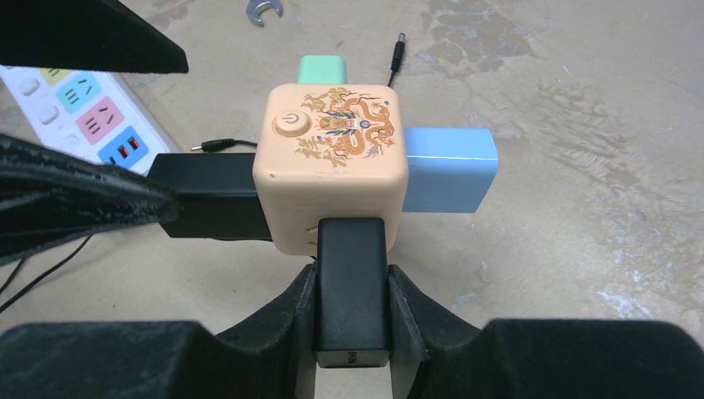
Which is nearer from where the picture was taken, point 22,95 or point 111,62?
point 111,62

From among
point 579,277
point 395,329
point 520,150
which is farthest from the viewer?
point 520,150

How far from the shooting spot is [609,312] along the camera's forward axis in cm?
21.9

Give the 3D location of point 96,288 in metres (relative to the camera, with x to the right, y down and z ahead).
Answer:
(-0.204, 0.065, 0.277)

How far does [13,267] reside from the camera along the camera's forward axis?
29.4 cm

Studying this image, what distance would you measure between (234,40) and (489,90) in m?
0.236

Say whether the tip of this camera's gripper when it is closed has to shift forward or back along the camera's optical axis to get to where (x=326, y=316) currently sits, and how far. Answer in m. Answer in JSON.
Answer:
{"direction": "back", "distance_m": 0.032}

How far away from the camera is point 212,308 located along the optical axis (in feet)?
0.845

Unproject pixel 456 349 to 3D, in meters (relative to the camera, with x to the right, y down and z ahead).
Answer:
(0.012, 0.017, 0.043)

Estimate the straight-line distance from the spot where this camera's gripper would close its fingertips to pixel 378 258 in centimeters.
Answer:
2.3

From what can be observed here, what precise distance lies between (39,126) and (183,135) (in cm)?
12.3

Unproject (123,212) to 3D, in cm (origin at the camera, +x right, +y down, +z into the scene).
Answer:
(-7.8, 0.3, 11.8)

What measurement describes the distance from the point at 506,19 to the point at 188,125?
11.28 inches

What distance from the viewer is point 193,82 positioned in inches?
12.93

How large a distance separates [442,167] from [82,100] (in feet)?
1.038

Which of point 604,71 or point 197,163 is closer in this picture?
point 197,163

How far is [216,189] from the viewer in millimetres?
146

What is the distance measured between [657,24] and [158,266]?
1.406 ft

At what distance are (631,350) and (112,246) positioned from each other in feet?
1.109

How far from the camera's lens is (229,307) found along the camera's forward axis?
25.6 cm

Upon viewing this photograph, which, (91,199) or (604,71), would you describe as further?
(604,71)

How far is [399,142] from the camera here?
0.135 metres

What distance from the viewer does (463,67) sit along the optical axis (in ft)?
0.954

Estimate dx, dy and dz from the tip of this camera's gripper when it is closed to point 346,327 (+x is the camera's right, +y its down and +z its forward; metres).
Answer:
(-0.002, 0.013, -0.033)

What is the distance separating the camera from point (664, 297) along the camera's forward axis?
0.712 ft

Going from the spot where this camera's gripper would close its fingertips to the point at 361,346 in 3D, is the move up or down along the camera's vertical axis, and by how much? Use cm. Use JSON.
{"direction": "down", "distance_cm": 1.8}

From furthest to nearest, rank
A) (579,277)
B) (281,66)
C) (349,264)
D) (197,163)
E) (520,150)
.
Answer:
(281,66) > (520,150) > (579,277) > (197,163) > (349,264)
